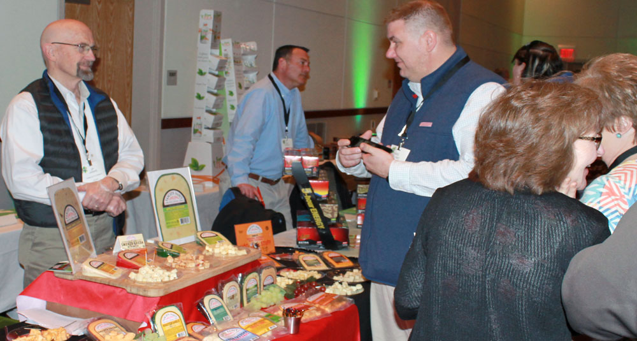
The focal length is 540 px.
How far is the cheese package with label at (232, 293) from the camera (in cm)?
188.2
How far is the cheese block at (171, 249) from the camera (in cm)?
193.2
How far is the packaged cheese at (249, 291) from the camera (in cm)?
197.7
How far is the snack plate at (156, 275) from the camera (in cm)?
167.6
